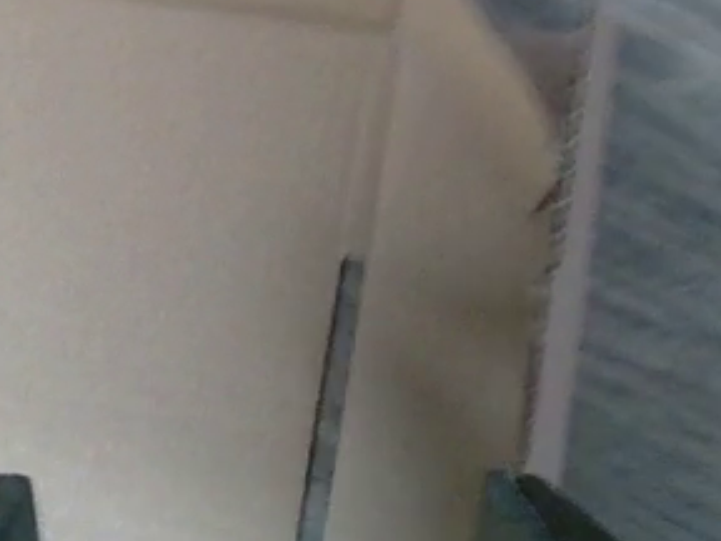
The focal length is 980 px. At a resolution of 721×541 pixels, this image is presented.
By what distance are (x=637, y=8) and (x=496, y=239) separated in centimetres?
4.6

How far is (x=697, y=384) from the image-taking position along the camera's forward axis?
0.535ft

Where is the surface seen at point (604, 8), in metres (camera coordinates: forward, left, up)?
(0.166, -0.041, 0.044)

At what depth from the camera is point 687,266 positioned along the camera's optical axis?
16.4 centimetres

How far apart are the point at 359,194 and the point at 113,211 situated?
0.041 meters

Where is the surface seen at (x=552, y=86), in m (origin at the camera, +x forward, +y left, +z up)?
(0.165, -0.031, 0.031)

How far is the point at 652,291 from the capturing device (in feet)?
0.537

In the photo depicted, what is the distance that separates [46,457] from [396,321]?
0.061m

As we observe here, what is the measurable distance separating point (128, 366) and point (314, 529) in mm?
39

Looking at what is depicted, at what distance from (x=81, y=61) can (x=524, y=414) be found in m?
0.094

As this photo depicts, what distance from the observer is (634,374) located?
16.3 cm

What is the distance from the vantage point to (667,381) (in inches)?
6.42

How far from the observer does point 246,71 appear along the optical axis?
0.535ft

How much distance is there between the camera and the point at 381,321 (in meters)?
0.162

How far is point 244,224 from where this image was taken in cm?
16.1

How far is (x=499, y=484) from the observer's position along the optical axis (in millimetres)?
94

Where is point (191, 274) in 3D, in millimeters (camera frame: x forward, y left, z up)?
(161, 28, 0)
